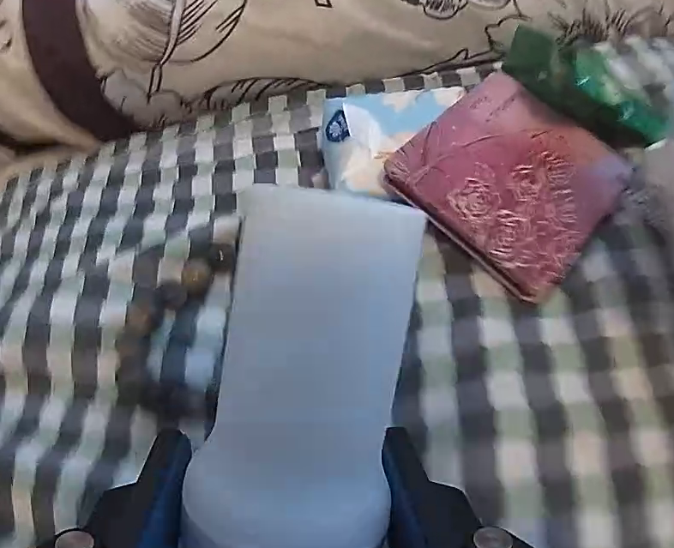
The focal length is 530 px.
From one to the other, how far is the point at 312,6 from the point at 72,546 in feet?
0.73

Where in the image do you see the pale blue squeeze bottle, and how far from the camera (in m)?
(312, 357), 0.088 m

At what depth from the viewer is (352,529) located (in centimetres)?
8.6

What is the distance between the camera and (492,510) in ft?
0.36

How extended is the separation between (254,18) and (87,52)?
0.09 meters

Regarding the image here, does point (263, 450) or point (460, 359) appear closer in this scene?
point (263, 450)

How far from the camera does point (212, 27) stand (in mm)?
221

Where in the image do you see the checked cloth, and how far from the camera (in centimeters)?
[514, 409], 12.8 centimeters

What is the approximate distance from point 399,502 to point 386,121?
0.14 metres

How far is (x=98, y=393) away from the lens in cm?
16.2

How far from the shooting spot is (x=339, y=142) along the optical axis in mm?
189

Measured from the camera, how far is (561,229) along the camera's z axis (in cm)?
15.8

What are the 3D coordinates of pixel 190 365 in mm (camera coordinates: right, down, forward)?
(-47, 29, 163)

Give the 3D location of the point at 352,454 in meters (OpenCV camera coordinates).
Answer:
(0.003, 0.033, 0.092)

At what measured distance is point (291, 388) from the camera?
3.50 inches

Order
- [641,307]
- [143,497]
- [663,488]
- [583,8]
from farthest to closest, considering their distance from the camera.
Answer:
[583,8]
[641,307]
[663,488]
[143,497]

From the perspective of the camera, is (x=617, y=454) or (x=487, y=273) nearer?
(x=617, y=454)

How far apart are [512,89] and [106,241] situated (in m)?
0.17

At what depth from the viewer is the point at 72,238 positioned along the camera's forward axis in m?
0.21
